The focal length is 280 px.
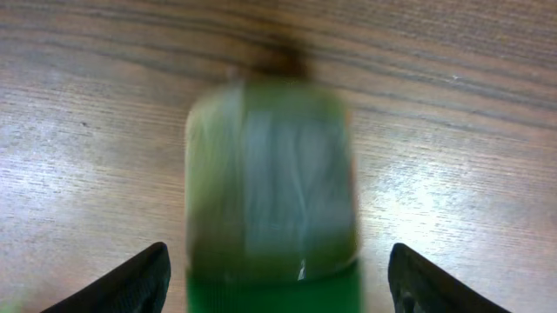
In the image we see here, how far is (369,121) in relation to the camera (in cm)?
14.7

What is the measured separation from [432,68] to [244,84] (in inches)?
3.56

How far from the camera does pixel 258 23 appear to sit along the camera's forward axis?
0.409ft

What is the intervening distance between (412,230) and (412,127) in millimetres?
77

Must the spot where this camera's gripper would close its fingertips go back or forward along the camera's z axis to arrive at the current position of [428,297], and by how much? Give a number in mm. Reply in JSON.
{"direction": "back", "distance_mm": 25}

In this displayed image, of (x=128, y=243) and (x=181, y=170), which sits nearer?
(x=181, y=170)

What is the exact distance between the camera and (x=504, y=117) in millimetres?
145

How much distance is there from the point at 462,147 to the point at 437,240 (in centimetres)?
7.2

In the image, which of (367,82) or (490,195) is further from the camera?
(490,195)

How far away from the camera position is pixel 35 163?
16.4 centimetres

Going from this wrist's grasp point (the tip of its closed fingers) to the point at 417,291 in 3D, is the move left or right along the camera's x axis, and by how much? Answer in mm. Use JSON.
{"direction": "right", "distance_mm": 38}

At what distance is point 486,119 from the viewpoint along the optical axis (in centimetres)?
14.5

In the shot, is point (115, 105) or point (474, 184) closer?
point (115, 105)

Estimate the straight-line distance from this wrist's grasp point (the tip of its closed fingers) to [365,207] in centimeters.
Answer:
9.9

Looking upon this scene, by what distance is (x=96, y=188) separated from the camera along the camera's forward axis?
172 millimetres

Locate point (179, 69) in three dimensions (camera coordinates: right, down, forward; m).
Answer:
(-0.046, -0.042, 0.135)

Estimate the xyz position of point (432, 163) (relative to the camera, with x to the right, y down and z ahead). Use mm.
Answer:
(88, 4, 159)

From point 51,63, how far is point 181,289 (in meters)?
0.18

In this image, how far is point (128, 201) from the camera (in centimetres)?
17.7

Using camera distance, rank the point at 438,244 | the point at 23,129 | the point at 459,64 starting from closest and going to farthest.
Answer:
1. the point at 459,64
2. the point at 23,129
3. the point at 438,244

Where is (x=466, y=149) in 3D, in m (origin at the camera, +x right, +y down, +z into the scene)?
(0.105, -0.003, 0.155)

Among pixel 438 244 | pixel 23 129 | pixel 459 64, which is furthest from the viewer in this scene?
pixel 438 244

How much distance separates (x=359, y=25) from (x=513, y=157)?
0.383 ft

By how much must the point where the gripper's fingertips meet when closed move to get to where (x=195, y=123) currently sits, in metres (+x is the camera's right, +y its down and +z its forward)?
(-0.042, -0.052, 0.054)

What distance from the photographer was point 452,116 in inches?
5.71

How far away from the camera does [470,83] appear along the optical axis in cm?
13.6

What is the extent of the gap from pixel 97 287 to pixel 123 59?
0.351 feet
